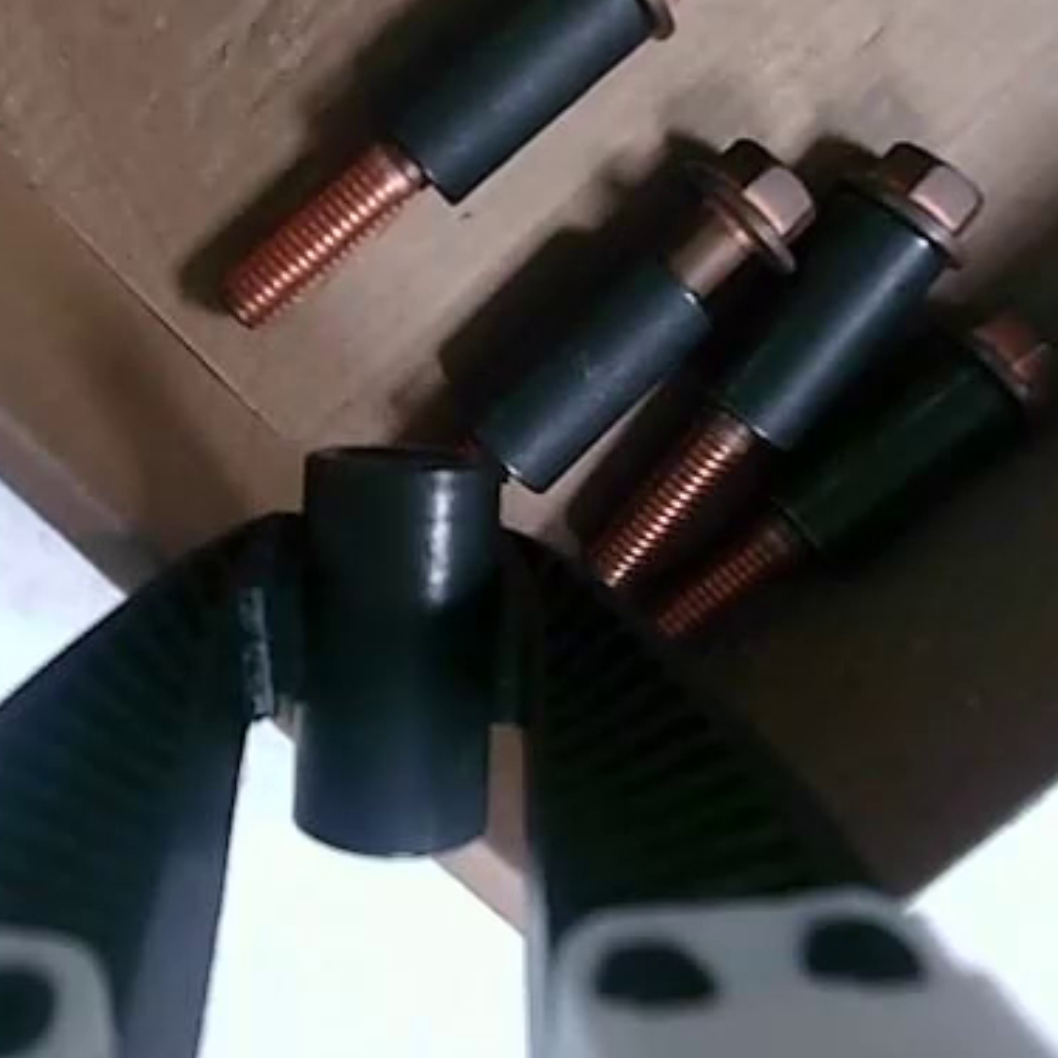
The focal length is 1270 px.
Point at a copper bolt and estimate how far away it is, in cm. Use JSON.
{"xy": [373, 187], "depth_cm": 15.9}
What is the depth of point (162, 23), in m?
0.160
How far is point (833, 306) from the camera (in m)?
0.163
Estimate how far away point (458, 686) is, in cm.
12.8
